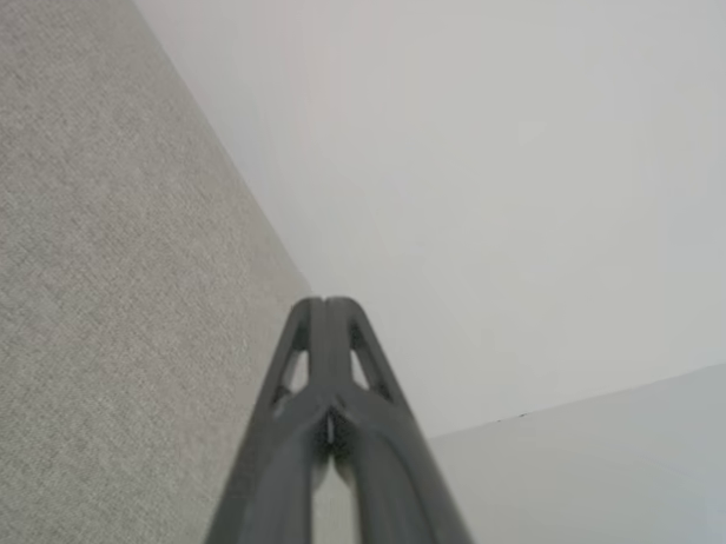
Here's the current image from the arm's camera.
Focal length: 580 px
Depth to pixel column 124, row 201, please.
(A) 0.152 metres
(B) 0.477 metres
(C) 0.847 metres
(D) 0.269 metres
D
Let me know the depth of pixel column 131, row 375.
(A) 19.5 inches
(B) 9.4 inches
B
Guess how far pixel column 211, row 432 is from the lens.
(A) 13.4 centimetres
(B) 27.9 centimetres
B
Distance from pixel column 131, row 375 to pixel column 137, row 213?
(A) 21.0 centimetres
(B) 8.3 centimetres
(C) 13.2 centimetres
B
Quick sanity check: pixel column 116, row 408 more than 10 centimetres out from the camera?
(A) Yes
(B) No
A
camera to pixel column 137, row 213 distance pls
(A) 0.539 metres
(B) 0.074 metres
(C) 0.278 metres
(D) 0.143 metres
C
